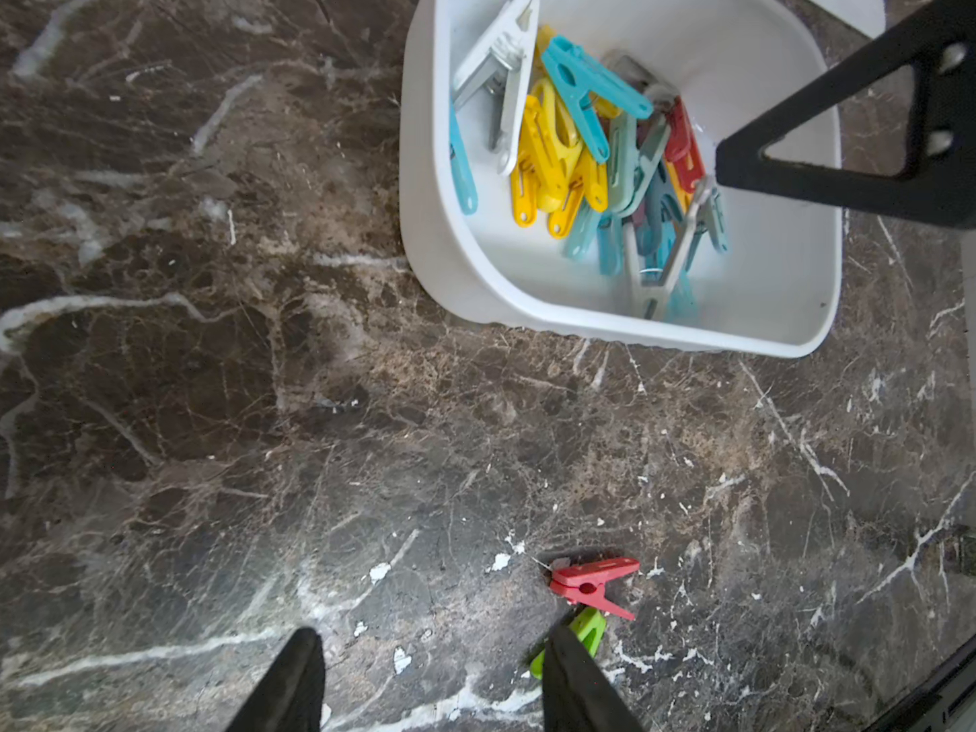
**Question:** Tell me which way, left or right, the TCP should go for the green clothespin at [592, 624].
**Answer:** right

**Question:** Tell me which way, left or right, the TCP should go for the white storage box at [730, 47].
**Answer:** right

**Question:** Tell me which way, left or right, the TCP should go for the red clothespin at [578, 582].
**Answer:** right

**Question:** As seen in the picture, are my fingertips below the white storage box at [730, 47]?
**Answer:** yes

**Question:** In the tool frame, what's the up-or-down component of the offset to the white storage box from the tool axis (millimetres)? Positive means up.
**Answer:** 136

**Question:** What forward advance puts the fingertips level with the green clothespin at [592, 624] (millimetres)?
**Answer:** 98

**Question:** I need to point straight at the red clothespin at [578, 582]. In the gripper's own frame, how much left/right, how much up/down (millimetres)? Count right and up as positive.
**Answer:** [75, -92]

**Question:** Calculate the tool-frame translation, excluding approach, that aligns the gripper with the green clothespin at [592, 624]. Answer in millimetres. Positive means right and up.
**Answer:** [85, -117]

